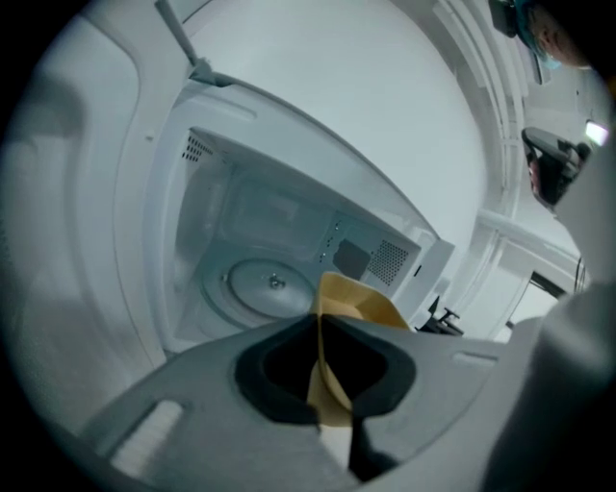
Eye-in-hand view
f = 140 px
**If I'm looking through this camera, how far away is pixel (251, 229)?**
37.4 cm, roughly.

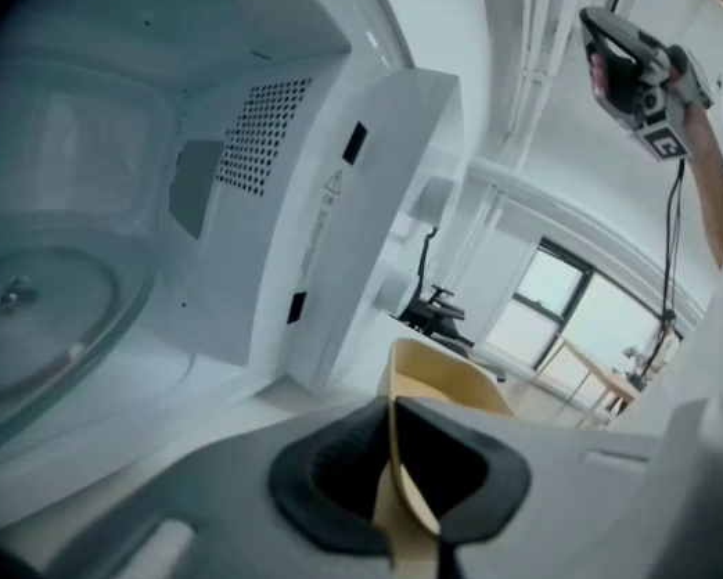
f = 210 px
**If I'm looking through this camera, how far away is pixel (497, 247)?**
257.5 cm, roughly.

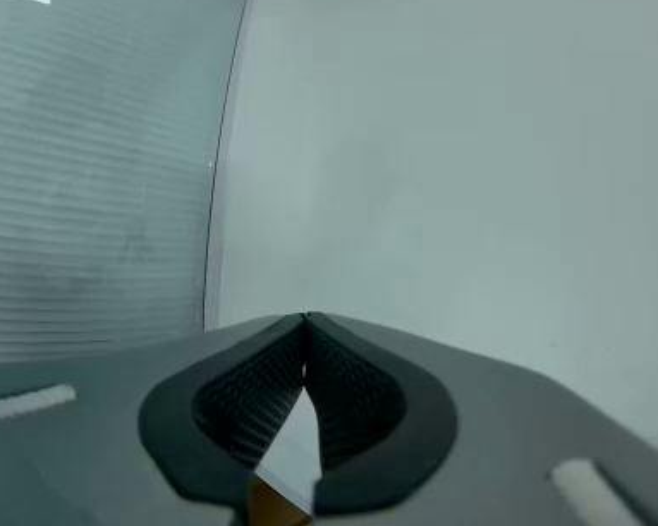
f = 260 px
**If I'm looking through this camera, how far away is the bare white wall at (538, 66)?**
34.2 cm, roughly.

